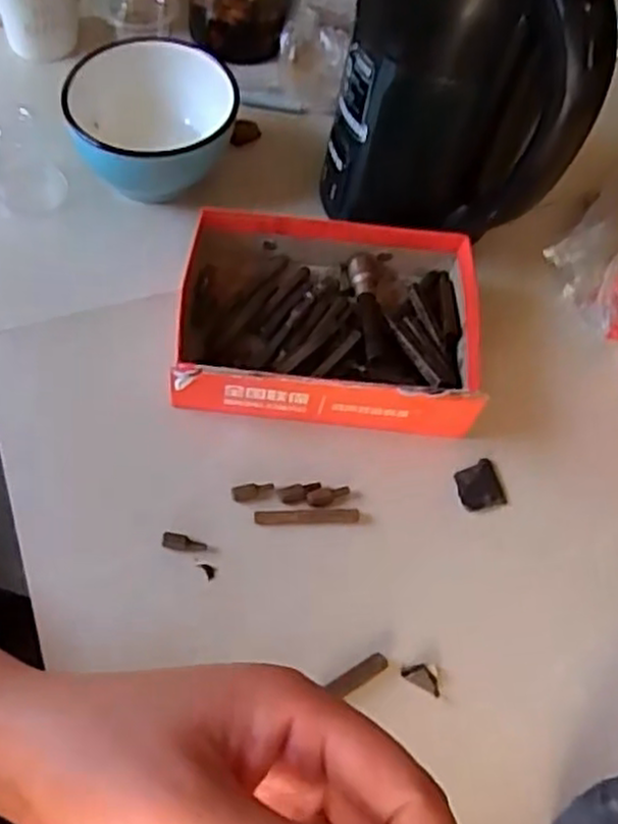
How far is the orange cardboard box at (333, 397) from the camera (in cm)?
55.2
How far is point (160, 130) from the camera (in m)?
0.586
